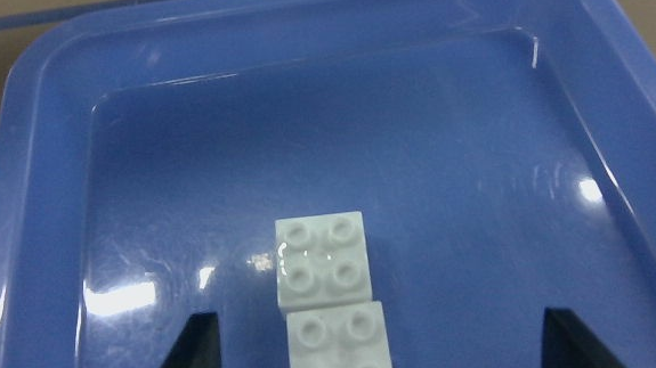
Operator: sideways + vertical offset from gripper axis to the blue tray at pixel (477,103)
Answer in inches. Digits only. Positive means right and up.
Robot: [2.0, 2.5]
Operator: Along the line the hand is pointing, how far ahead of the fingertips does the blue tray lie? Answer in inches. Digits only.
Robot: 3.6
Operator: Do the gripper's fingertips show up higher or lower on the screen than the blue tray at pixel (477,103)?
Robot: lower
